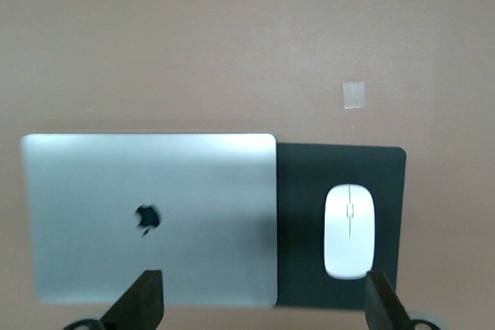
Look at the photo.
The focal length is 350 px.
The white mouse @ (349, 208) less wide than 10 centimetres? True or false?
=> true
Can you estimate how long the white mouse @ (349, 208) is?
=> 11.7 centimetres
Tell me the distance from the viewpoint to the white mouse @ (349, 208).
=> 39.6 centimetres
